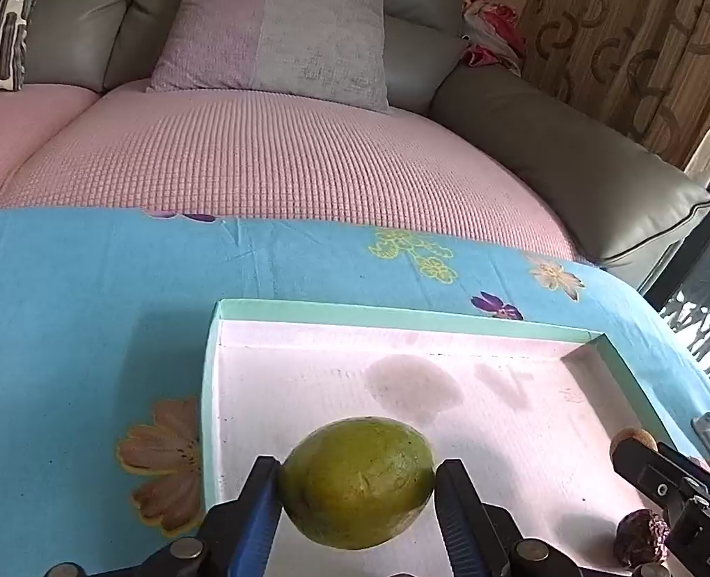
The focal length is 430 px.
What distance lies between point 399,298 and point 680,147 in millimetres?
761

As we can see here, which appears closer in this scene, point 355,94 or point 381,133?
point 381,133

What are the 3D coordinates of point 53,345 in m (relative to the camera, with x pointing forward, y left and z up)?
(0.188, 0.162, -0.024)

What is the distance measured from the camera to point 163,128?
439 millimetres

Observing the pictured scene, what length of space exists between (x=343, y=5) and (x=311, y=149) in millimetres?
403

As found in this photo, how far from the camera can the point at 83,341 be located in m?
0.20

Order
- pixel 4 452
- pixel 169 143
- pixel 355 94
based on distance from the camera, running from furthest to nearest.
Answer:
pixel 355 94
pixel 169 143
pixel 4 452

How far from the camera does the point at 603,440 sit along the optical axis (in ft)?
0.81

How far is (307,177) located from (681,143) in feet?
2.46

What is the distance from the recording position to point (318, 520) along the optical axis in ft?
0.30

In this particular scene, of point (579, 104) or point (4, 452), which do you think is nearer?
point (4, 452)

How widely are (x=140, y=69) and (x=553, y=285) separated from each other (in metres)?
0.81

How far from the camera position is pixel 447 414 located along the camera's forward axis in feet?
0.74

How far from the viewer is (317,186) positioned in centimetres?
41.3

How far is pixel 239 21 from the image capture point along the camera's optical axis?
0.58 m

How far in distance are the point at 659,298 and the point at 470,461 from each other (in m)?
1.04

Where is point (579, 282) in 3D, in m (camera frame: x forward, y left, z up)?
(0.431, -0.249, 0.014)

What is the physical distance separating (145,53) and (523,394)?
0.86 m

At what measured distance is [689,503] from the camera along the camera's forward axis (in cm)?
10.2

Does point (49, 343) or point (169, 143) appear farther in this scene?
point (169, 143)

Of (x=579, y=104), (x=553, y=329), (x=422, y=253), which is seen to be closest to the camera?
(x=553, y=329)

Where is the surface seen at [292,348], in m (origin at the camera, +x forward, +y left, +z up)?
(0.230, 0.034, -0.032)

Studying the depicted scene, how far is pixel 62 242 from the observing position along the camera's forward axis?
248 millimetres
